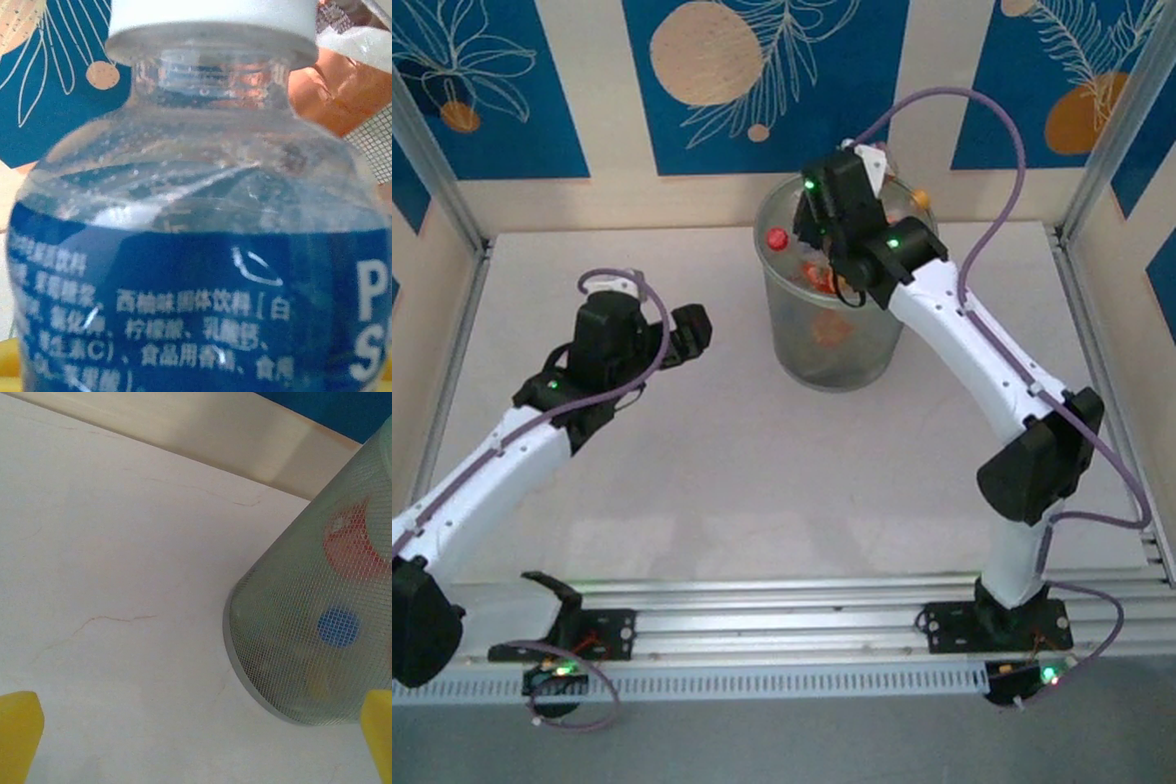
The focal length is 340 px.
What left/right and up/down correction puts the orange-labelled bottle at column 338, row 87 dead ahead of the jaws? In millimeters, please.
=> Right 58 mm, up 55 mm
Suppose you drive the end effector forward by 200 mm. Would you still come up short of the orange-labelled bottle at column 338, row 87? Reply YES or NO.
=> NO
